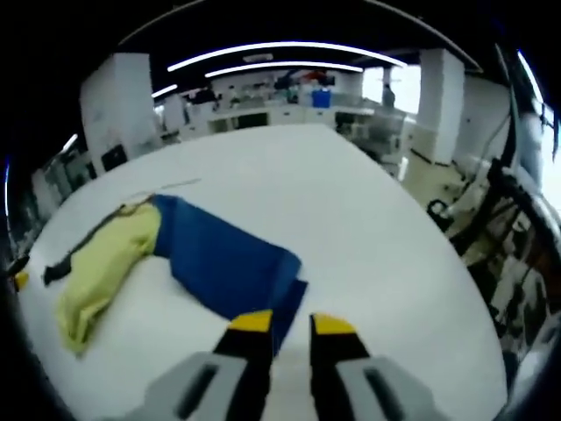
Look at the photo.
Operator: Is the spot at pixel (420, 274) at less than 0.1 m from the camera?
Robot: No.
Operator: Which one is farther, camera-wise: the spot at pixel (422, 190) or the spot at pixel (328, 89)?
Robot: Of the spot at pixel (422, 190) and the spot at pixel (328, 89), the one farther from the camera is the spot at pixel (328, 89).
Operator: Is it the case that the spot at pixel (144, 142) is closer to the camera than the spot at pixel (253, 123)?
Robot: Yes.
Operator: Give the depth of the spot at pixel (302, 381) relative to the camera. I need it in m.
Robot: From the lens, the spot at pixel (302, 381) is about 0.11 m away.
Operator: What's the distance from my viewpoint to the spot at pixel (358, 87), in m?
Robot: The spot at pixel (358, 87) is at a depth of 4.63 m.
